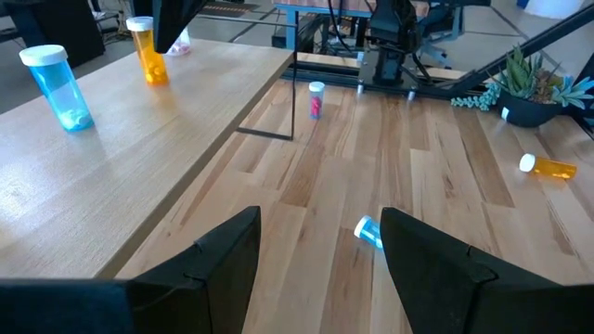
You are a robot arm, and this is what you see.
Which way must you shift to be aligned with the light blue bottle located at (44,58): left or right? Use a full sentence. In the photo, the light blue bottle located at (44,58) is found to the left of the gripper.
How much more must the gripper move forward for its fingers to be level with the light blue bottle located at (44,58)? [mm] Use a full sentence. The light blue bottle located at (44,58) lies ahead of the gripper tips, along the gripper axis, by 125 millimetres.
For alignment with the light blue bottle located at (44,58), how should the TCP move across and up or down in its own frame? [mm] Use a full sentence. The in-plane displacement from the gripper axis to the light blue bottle located at (44,58) amounts to 189 millimetres to the left and 57 millimetres up.
